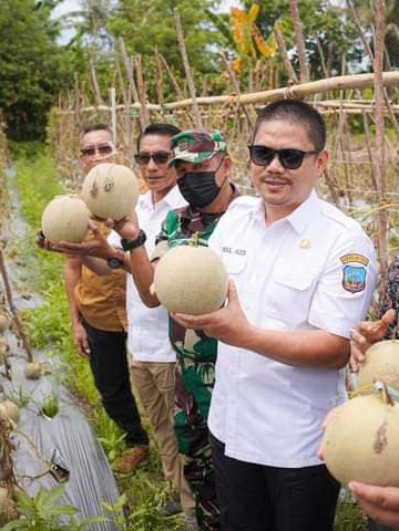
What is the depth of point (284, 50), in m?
3.05
